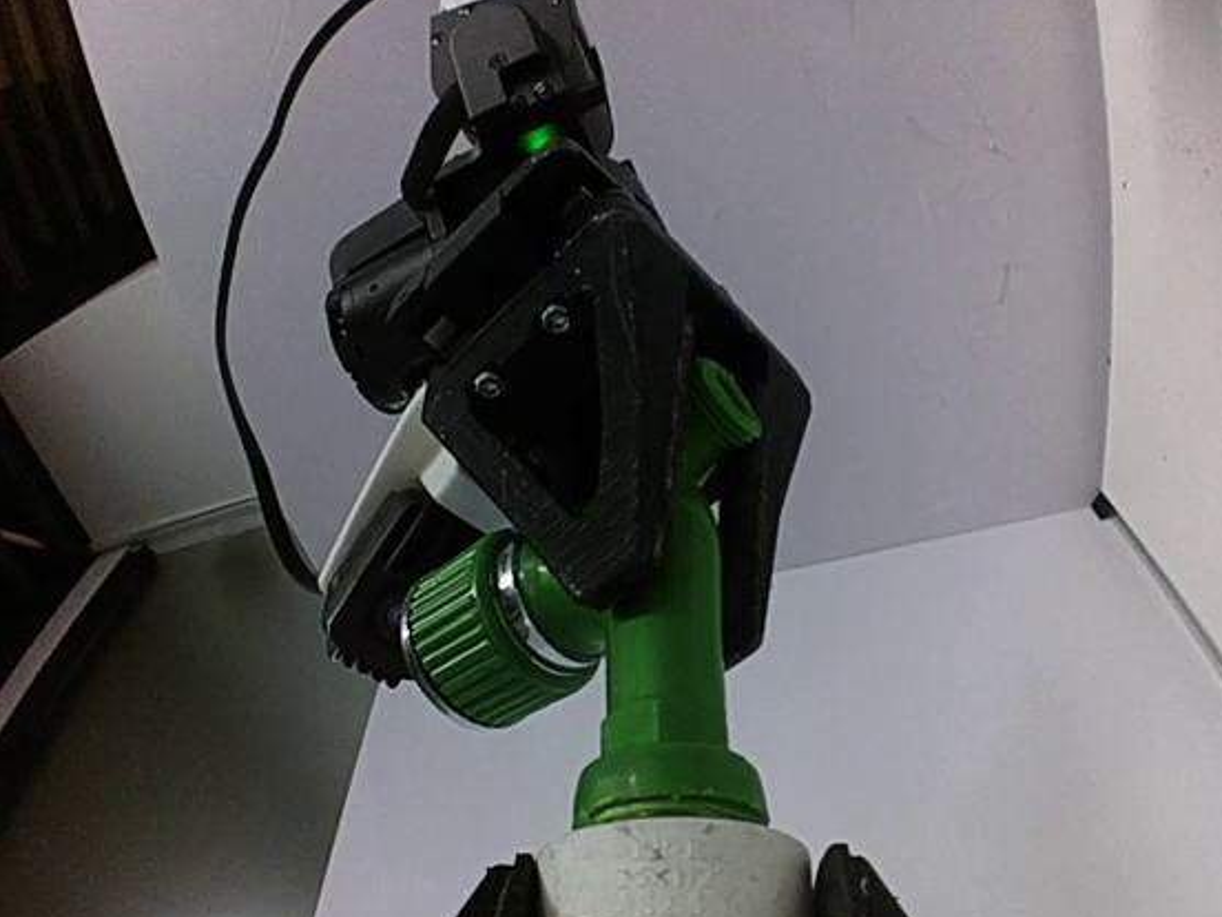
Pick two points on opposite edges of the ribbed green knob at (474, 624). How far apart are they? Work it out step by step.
True size ≈ 3.6 cm
Endpoints: (437, 571), (535, 710)
Apparent size = √((535 − 437)² + (710 − 571)²) = 170 px
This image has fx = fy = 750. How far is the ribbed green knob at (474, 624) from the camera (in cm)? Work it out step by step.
Depth = focal length × true size / apparent size = 750 × 3.6 / 170 = 15.9 cm
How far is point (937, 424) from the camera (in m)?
0.798
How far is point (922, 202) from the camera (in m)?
0.655
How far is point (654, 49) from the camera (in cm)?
57.6
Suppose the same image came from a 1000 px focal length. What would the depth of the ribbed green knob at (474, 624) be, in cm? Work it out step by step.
Depth = focal length × true size / apparent size = 1000 × 3.6 / 170 = 21.2 cm
